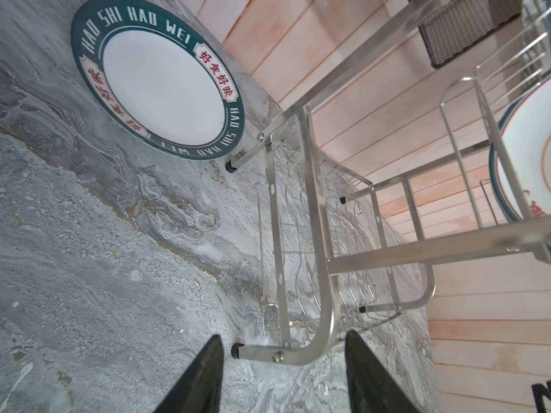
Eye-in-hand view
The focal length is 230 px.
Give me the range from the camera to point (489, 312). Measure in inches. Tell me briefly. Estimated at 25.3 in.
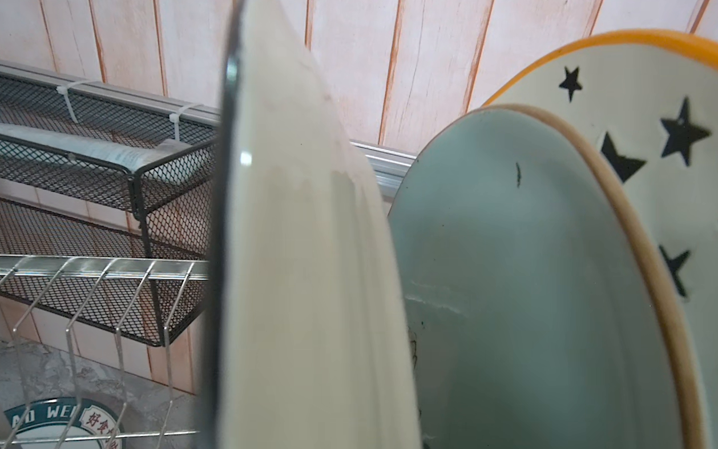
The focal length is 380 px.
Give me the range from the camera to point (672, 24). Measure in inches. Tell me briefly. Estimated at 10.7 in.
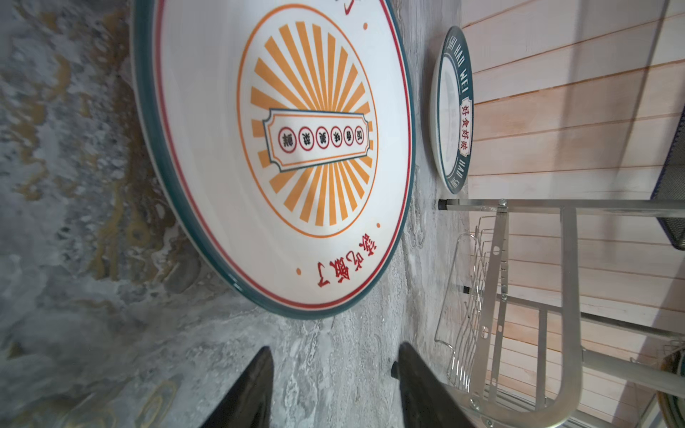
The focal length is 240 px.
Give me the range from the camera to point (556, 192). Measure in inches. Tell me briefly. Estimated at 17.9 in.
